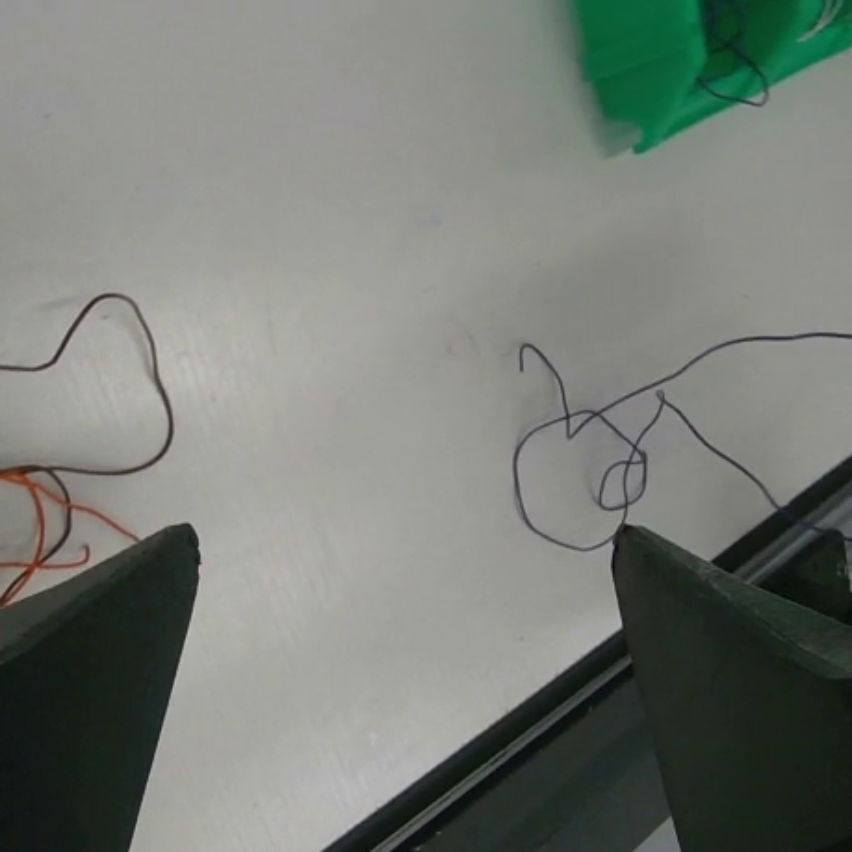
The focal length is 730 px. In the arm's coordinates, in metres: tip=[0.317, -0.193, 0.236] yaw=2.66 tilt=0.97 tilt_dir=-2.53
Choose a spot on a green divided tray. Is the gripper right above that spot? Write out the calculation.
Green divided tray: pixel (648, 60)
Where the gripper would land: (142, 471)
Gap right in the image ≈ 0.268 m
Gap up in the image ≈ 0.228 m
Image right, in the arm's axes = (cos(yaw), sin(yaw)) = (cos(2.66), sin(2.66)) = (-0.886, 0.463)
Image up, in the arm's axes = (-sin(yaw), cos(yaw)) = (-0.463, -0.886)
Move = gap right × image right + gap up × image up = 0.268 × (-0.886, 0.463) + 0.228 × (-0.463, -0.886) = (-0.343, -0.078) m
New position = tip + move = (0.317, -0.193) + (-0.343, -0.078) = (-0.026, -0.271) m
Distance to move = √((-0.343)² + (-0.078)²) = 0.352 m
Lined up (within 0.02 m)? 0.352 ≥ 0.02, so no
